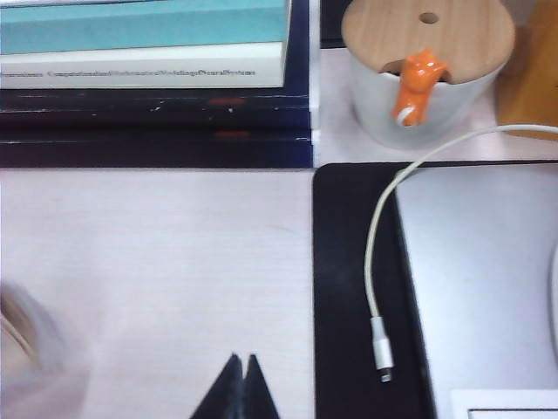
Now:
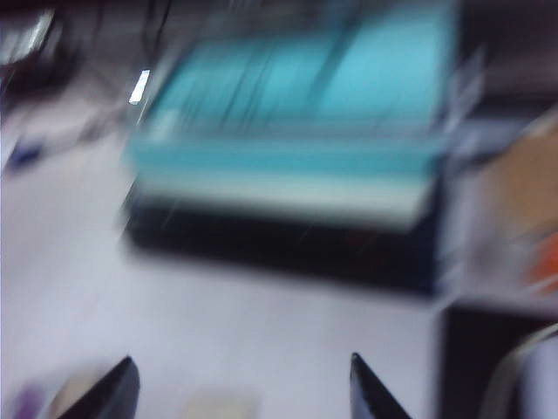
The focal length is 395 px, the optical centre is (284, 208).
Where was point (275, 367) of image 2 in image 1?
[145, 253]
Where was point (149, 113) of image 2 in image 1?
out of view
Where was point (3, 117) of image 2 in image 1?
out of view
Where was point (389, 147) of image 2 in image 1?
out of view
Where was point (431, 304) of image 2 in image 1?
[305, 169]
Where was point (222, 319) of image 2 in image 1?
[77, 216]
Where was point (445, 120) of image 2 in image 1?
out of view
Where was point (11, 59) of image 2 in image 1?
out of view
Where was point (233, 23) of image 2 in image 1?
out of view
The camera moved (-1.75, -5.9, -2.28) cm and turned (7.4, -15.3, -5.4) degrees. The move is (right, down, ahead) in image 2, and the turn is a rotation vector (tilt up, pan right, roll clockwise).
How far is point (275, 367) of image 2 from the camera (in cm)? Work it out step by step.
Same point in image 1: (145, 253)
Lens distortion: small
With the camera's turn undone = (145, 253) rotated by (-7.4, 15.3, 5.4) degrees = (248, 294)
Disparity in y = 294 − 367 = -73 px
Pixels from centre = 294 − 208 = 86 px
Depth = (focal length × move down − pixels from centre × move ahead) ÷ disparity = (395 × (-5.9) − 86 × (-2.28)) ÷ (-73) = (-2330.5 − (-196.08)) ÷ (-73) = -2134.42 ÷ (-73) = 29.2 cm
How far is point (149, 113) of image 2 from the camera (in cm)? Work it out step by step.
Same point in image 1: out of view, so can't triangulate
Depth ≈ 36.7 cm
